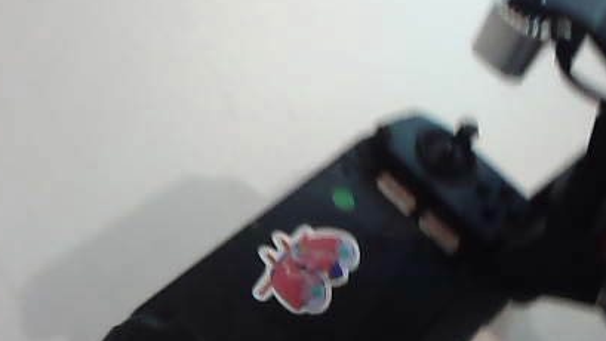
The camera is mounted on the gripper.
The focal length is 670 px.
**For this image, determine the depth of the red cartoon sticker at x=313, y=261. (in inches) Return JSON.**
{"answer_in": 10.1}

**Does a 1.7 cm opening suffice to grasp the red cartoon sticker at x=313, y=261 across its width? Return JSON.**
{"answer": false}

